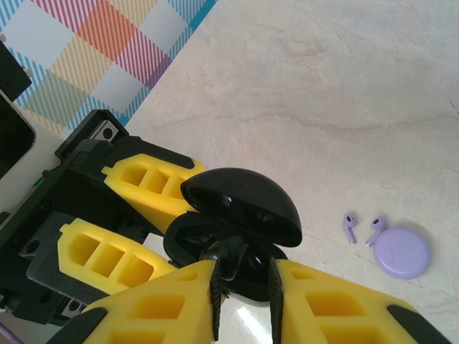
Please estimate how far the purple puck @ <401, 251> lies ahead of the gripper tips along its pointing axis. I need it in inches.
5.8 inches forward.
How should I move, left or right, to get my gripper in line with the purple puck @ <401, 251>?
Right, judging by the image.
